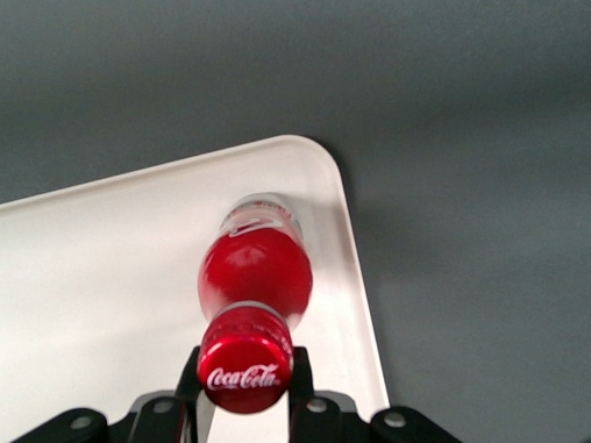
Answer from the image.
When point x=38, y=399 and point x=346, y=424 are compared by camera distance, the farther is point x=38, y=399.
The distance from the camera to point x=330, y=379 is 31.7 centimetres.
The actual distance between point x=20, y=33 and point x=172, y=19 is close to 11.1 centimetres.
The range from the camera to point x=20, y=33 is 30.4 centimetres.
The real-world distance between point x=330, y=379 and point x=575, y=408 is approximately 16.5 centimetres.
